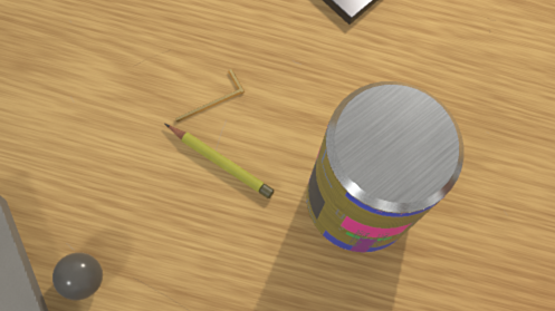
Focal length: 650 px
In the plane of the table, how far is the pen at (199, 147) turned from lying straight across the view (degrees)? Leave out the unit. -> 34
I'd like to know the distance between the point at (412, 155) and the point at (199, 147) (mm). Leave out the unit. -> 160
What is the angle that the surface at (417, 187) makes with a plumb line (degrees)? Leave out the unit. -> 90
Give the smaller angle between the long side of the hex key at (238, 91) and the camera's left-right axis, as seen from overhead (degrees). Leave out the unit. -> 28
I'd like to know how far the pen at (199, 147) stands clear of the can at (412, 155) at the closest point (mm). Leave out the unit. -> 21
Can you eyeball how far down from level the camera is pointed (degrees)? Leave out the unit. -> 70
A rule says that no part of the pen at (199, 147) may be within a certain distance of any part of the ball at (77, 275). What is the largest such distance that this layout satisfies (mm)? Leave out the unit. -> 95
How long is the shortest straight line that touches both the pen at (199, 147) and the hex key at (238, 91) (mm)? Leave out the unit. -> 5
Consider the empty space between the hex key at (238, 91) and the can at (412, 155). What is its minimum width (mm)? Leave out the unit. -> 74
